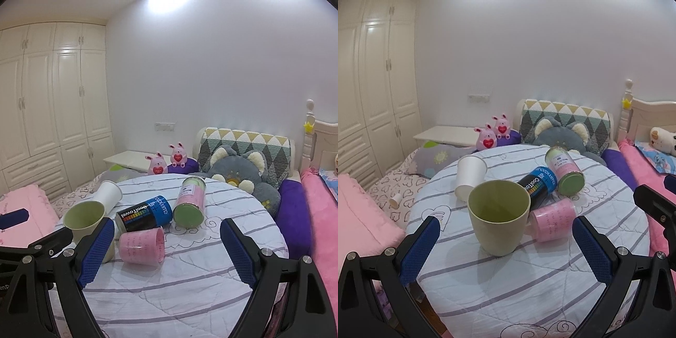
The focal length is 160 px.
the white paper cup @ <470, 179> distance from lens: 309 millimeters
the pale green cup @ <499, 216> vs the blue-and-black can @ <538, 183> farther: the blue-and-black can
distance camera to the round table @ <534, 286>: 173 millimeters
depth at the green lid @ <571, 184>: 321 millimeters
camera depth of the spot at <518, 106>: 1160 millimeters
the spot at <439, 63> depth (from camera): 1329 millimeters
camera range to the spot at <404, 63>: 1284 millimeters
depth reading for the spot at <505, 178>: 398 millimeters
